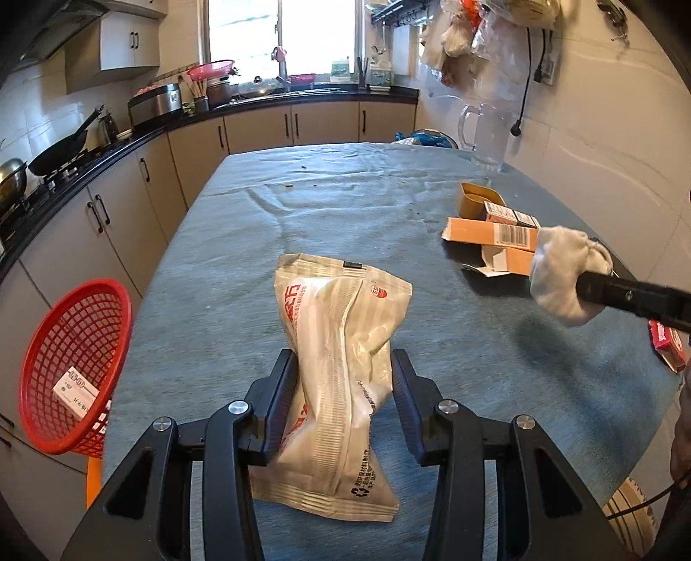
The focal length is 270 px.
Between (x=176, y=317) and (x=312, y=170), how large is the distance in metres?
0.326

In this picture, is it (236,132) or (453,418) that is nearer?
(453,418)

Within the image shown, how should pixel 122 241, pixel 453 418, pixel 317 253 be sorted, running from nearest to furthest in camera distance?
pixel 453 418
pixel 317 253
pixel 122 241

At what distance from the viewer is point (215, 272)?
0.227m

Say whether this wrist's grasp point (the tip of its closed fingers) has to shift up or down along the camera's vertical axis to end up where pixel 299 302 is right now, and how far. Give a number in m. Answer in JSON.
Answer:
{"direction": "up", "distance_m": 0.028}

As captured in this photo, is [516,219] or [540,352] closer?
[540,352]

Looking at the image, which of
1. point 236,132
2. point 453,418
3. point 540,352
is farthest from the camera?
point 236,132

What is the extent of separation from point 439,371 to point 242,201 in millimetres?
316

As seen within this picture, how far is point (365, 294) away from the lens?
0.127 metres

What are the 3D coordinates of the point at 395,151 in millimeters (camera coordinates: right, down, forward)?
(112, -293, 512)

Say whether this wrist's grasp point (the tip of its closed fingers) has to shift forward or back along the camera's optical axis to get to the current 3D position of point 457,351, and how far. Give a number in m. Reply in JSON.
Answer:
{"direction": "forward", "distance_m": 0.043}

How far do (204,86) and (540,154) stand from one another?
160.7 cm

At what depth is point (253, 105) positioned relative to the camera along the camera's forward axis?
109.6cm

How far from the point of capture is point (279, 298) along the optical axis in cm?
12.6

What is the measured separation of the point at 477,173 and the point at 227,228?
47.0 centimetres

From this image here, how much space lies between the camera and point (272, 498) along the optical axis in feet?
0.243

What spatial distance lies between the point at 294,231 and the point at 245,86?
1.858 m

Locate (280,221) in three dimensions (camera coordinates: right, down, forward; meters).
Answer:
(-0.072, -0.075, 0.290)

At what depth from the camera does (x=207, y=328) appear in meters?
0.182

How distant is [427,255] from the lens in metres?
0.251

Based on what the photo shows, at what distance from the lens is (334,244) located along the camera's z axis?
0.852ft

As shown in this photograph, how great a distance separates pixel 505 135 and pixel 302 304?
0.618 metres

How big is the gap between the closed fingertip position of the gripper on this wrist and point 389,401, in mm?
47

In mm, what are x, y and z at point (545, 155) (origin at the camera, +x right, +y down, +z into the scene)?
(574, -379, 523)

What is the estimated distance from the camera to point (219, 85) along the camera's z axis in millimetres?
1168

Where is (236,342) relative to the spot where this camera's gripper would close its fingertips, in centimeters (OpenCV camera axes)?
(-7.5, 0.4, 4.4)

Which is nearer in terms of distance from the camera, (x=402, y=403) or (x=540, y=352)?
(x=402, y=403)
